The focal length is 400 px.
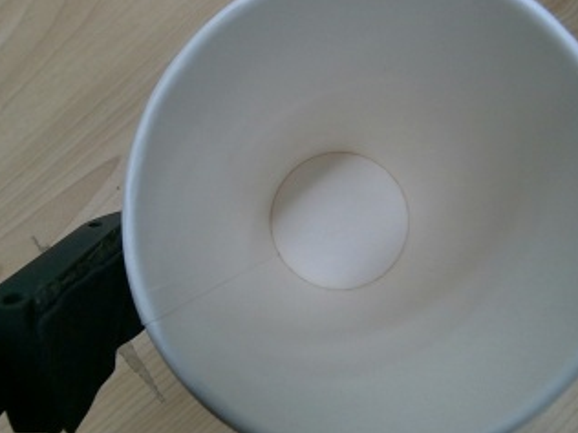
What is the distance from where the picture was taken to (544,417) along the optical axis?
0.168 meters

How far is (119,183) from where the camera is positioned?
181 millimetres

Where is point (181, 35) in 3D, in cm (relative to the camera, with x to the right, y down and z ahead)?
(-4.9, -8.3, 18.4)

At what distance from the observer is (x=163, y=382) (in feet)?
0.577

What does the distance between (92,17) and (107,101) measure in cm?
4.0

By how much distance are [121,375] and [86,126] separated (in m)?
0.112

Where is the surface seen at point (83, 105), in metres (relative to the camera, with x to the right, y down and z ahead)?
(-0.094, -0.051, 0.184)

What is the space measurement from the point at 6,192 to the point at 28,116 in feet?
0.119

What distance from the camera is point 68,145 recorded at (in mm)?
183

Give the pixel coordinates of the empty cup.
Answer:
[467,134]

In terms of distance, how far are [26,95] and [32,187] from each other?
4.2 cm

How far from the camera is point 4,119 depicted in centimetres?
18.5

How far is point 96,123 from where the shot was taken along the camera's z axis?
183 mm

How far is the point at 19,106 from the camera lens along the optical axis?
0.185 meters

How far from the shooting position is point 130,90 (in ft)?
0.603
